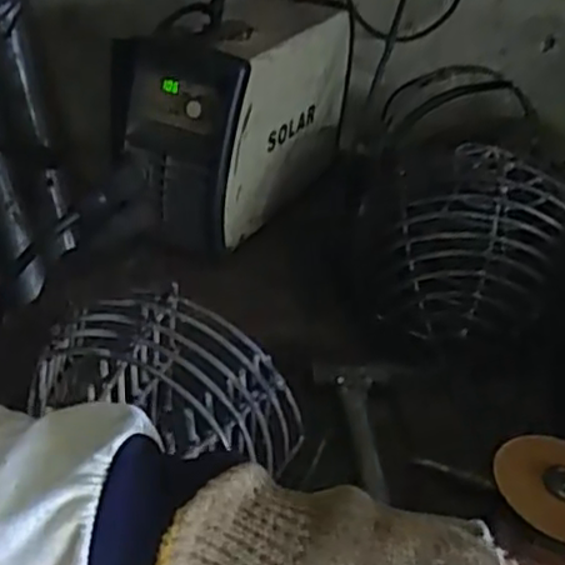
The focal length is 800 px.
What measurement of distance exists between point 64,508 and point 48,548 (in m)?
0.017

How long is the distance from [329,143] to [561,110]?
0.309 meters

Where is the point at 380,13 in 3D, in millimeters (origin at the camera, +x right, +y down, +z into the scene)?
(139, -390, 1224)

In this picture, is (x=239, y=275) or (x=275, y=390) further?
(x=239, y=275)

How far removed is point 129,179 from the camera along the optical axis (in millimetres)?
853

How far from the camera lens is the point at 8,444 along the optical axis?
293 millimetres

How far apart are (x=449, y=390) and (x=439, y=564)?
1.744 ft

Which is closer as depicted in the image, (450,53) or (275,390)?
(275,390)

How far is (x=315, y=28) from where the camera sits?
0.937 m

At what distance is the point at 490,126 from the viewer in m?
1.076

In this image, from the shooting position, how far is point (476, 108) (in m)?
1.084

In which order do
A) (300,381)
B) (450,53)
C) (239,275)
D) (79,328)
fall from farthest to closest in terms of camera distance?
(450,53) → (239,275) → (300,381) → (79,328)

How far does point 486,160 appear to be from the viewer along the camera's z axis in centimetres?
81.9

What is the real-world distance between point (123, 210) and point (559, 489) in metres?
0.534

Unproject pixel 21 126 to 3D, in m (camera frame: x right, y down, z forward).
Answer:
(-0.445, -0.263, 1.355)

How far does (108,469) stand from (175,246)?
0.640 metres

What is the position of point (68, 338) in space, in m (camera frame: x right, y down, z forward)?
(-0.165, 0.043, 0.601)

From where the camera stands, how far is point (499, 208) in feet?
2.551

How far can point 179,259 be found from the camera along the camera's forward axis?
0.903 meters

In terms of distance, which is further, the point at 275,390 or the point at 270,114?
the point at 270,114

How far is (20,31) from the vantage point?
51.38 inches

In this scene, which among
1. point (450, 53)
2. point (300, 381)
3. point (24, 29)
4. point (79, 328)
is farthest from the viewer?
point (24, 29)

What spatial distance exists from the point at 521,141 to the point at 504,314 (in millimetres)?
389
